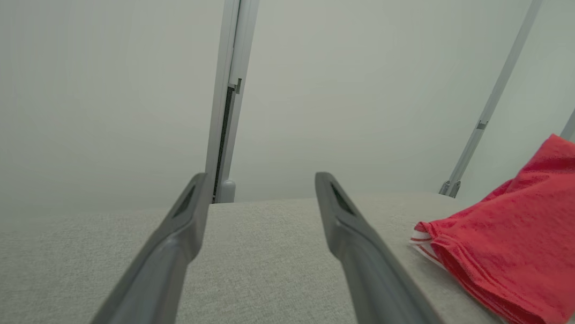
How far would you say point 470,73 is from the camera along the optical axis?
36.59 inches

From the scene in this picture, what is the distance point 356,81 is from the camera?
28.64 inches

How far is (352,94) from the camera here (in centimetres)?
74.1

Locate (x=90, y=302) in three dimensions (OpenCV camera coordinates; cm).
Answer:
(-14.6, 10.5, 18.0)

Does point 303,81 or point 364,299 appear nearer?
point 364,299

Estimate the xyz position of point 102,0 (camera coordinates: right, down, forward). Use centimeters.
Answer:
(-31.9, -28.1, 41.8)

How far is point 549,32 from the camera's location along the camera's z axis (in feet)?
3.092

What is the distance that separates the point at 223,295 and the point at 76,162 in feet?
1.585

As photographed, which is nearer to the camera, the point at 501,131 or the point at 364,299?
the point at 364,299

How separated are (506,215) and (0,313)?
1.494ft

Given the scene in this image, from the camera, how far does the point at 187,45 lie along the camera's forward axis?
1.667ft

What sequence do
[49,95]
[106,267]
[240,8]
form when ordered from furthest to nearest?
1. [240,8]
2. [49,95]
3. [106,267]

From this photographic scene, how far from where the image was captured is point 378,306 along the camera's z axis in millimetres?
62

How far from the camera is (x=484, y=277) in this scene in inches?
10.42

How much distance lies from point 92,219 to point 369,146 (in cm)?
76.2

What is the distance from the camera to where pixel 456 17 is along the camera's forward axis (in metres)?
0.794

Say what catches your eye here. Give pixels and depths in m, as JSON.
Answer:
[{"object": "garment", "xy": [532, 257], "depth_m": 0.261}]

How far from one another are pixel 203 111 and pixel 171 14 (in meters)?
0.198
